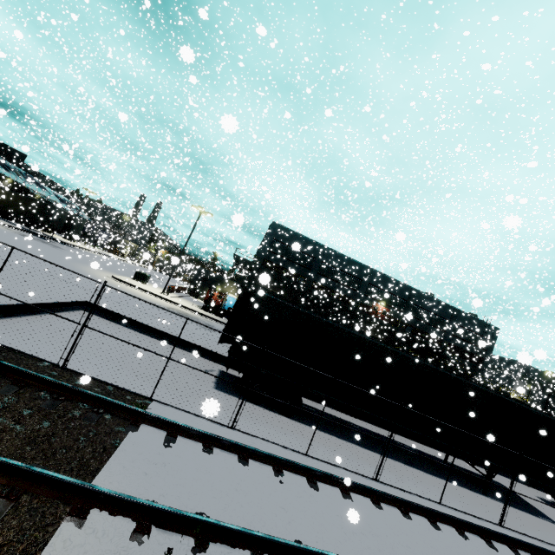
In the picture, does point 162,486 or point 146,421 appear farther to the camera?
point 146,421

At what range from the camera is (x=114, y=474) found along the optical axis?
3.82m

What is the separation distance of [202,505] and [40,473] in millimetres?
2079

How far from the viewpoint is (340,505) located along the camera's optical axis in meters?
5.41

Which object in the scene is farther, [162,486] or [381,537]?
[381,537]

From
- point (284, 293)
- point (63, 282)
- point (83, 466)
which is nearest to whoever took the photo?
point (83, 466)

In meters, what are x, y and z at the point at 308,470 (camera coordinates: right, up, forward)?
(0.65, -4.10, 5.89)

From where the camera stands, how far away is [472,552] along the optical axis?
227 inches

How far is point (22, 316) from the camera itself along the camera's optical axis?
9.16 meters

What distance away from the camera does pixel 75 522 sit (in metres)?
3.00

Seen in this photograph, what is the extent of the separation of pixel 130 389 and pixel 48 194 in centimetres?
5799

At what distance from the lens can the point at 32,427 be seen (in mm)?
4102

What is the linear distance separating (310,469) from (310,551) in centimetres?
221

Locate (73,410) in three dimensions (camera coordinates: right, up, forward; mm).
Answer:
(-3565, -2323, 4844)

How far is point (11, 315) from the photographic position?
8.91 meters

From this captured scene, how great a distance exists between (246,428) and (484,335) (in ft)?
169

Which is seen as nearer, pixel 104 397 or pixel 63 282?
pixel 104 397

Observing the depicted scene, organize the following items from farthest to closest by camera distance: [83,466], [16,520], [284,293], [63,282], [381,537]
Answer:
[284,293] > [63,282] > [381,537] > [83,466] > [16,520]

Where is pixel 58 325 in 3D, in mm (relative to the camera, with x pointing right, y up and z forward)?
(-7675, -1687, 9727)

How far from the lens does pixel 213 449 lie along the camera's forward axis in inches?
213

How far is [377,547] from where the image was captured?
4.67 meters

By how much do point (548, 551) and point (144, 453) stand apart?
9.99 m

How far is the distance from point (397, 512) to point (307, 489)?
2303mm
